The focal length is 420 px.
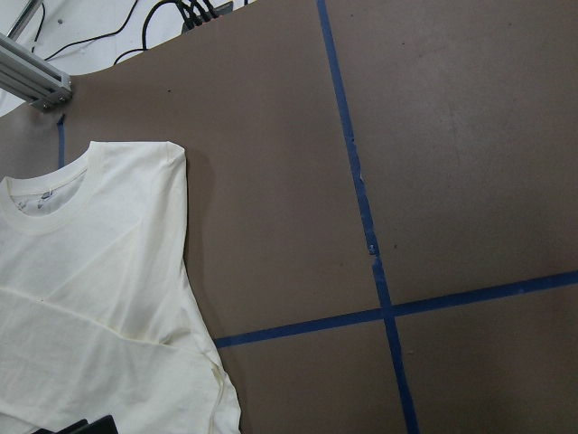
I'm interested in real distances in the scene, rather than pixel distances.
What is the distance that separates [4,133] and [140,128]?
26.6 centimetres

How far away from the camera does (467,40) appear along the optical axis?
1.363 feet

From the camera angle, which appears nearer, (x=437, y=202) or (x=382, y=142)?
(x=437, y=202)

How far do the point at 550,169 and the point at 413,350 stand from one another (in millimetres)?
197

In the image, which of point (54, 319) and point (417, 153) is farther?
point (54, 319)

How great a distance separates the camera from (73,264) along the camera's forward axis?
532 mm

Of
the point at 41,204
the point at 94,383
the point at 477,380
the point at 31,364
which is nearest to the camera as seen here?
the point at 477,380

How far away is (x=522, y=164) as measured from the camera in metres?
0.370

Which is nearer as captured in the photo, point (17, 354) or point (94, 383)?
point (94, 383)

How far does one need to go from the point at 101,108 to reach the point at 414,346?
502mm

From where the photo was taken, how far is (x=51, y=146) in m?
0.599

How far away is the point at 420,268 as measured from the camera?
380 mm

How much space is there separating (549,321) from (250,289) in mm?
270

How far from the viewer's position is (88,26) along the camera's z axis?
0.801 m

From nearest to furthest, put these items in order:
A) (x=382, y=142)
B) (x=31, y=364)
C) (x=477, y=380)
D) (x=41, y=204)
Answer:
(x=477, y=380) → (x=382, y=142) → (x=31, y=364) → (x=41, y=204)

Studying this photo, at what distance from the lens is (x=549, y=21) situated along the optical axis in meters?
0.391

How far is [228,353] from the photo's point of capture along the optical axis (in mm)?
427

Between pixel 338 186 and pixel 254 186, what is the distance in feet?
0.317

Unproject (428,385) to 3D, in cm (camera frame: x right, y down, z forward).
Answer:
(11.8, 14.5, 35.5)

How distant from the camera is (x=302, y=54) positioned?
1.581ft

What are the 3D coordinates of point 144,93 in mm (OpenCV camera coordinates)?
(-194, -163, 558)

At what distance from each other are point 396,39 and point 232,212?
0.256 meters

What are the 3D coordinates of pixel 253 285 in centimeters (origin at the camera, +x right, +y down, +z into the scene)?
(-3.8, 7.3, 43.6)
